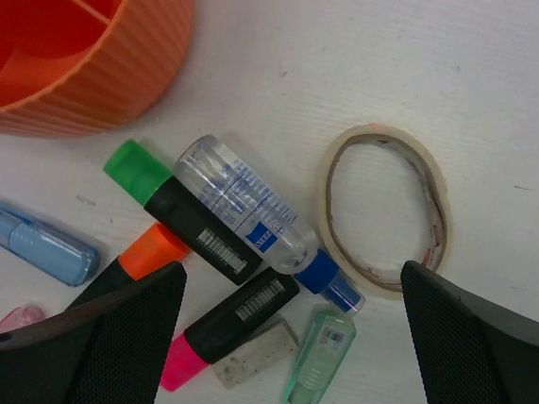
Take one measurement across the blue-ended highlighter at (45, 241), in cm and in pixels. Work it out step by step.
Real span ≈ 2.5 cm
Endpoints: (34, 264), (53, 226)
Apparent span = √((53 − 34)² + (264 − 226)²) = 42 px
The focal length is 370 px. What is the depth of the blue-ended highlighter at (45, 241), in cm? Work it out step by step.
Distance from the camera = focal length × real span / apparent span = 370 × 2.5 / 42 = 22.0 cm
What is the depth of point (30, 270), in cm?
23.2
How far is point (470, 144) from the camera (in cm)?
22.2
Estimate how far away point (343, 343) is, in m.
0.226
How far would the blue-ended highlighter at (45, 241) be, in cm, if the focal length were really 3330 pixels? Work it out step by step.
Distance from the camera = focal length × real span / apparent span = 3330 × 2.5 / 42 = 198.2 cm
